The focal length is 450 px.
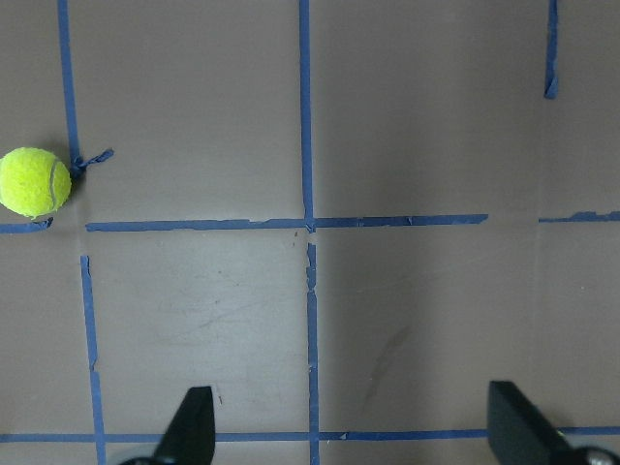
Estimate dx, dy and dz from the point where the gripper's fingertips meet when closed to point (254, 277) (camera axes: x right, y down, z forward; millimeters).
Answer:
(-76, -9, 317)

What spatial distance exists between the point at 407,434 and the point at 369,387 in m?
0.071

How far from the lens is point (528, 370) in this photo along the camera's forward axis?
1.601ft

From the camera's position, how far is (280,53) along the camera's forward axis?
44.6 centimetres

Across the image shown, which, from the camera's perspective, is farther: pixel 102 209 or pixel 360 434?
pixel 360 434

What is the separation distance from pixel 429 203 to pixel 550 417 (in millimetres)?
276

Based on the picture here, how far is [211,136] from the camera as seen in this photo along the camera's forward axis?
458 mm

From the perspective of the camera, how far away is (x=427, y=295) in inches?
18.82

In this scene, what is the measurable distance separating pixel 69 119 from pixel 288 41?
0.237 metres

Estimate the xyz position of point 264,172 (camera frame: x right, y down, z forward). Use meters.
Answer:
(-0.051, -0.061, 0.462)

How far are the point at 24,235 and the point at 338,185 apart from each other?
337 millimetres

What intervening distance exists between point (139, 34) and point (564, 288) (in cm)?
50.9

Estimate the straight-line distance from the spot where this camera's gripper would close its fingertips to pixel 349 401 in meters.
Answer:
0.360

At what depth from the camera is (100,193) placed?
0.467m

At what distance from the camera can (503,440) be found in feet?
0.439

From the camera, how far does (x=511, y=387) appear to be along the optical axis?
140 millimetres

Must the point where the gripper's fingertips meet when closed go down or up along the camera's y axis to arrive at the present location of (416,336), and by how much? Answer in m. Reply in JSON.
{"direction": "down", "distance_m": 0.055}

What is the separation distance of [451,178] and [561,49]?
0.164 metres

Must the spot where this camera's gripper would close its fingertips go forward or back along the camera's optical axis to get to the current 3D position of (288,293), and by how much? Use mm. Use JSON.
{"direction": "forward", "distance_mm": 319}

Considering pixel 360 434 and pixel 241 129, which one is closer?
pixel 241 129

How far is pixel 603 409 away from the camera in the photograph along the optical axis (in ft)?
1.618

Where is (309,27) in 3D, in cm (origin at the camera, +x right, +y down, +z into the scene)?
(-0.5, -20.2, 44.3)

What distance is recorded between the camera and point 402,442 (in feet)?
1.644

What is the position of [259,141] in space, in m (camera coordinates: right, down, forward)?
(-0.056, -0.092, 0.458)

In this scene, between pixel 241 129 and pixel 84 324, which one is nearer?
pixel 241 129
